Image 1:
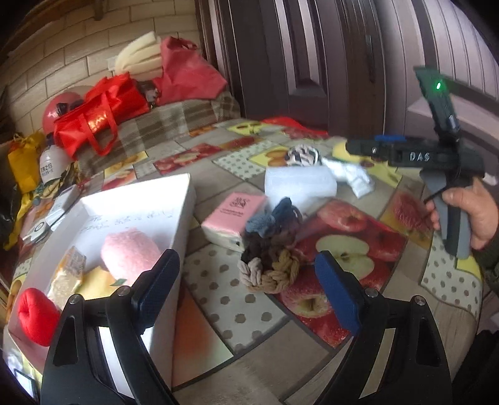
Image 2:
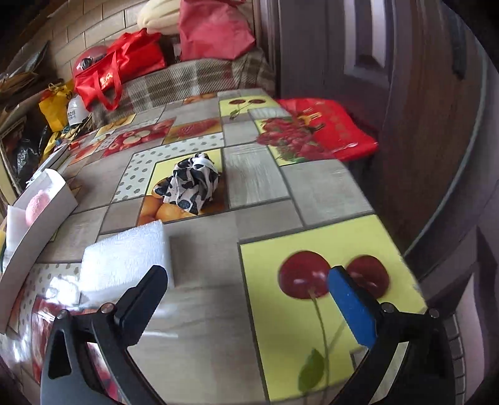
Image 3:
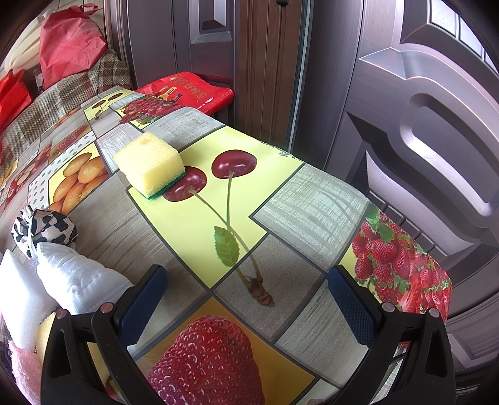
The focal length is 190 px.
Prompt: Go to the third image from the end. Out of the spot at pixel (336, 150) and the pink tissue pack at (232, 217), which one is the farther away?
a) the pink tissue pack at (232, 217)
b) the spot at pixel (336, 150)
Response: b

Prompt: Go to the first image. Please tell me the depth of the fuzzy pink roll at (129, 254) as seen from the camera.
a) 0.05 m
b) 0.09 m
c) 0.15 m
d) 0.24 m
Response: c

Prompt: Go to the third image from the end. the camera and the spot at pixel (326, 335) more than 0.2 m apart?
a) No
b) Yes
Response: a

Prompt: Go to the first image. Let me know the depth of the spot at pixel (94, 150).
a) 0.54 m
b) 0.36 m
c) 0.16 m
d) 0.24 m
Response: a

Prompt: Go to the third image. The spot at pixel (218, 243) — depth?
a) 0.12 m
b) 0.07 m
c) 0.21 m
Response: a

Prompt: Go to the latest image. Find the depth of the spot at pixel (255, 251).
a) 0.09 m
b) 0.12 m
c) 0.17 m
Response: b

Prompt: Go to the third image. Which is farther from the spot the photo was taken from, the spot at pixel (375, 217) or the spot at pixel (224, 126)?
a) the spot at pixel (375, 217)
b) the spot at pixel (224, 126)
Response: b

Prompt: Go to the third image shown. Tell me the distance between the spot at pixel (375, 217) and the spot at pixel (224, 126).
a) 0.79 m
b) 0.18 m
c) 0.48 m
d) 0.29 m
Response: b

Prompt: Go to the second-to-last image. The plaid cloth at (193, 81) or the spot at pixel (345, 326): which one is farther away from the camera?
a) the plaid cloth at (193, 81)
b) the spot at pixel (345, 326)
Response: a

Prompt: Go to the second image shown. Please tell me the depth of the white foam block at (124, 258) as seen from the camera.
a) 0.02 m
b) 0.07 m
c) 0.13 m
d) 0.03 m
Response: c

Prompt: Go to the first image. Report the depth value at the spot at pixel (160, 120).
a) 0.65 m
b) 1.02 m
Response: a

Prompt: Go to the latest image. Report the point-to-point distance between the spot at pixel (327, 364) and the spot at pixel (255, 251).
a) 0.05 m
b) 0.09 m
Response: b

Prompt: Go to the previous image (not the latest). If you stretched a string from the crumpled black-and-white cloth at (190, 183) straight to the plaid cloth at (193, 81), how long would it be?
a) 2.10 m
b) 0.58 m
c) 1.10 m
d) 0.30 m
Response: b

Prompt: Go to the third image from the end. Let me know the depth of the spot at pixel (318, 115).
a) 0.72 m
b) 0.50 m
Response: a

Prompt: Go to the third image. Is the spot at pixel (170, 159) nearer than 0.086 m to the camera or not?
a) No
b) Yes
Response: a

